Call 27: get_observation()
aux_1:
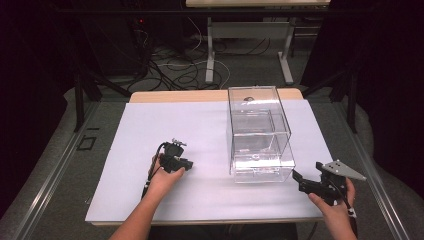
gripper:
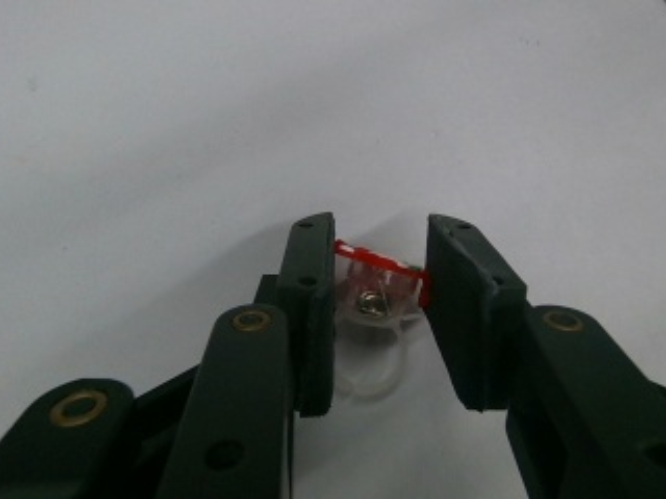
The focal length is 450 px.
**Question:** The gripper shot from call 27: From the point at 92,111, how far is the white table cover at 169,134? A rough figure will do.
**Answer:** 20 mm

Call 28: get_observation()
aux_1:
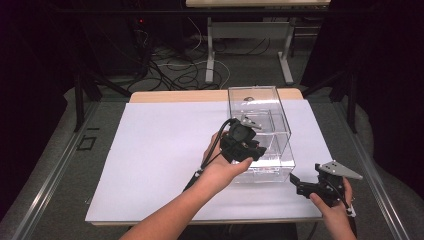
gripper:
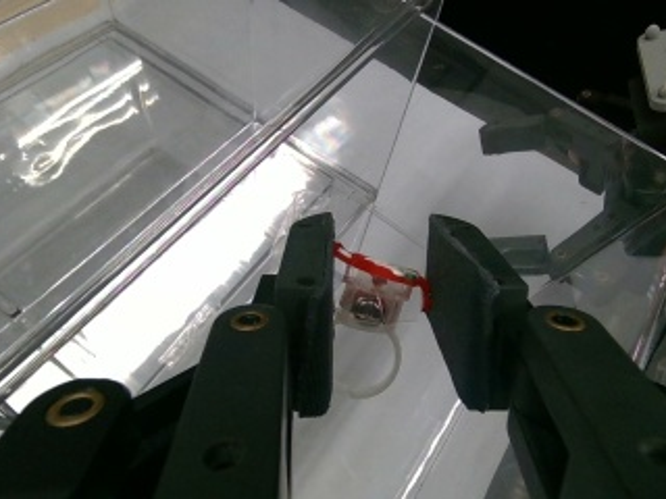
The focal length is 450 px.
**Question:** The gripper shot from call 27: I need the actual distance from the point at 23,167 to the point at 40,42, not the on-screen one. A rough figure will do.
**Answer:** 35 mm

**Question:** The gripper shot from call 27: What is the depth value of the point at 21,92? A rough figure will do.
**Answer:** 116 mm

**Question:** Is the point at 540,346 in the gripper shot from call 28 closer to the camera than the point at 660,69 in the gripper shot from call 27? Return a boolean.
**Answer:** true

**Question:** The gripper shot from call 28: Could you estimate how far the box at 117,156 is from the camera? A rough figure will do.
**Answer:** 347 mm

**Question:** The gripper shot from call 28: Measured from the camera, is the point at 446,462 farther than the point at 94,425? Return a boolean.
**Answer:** true

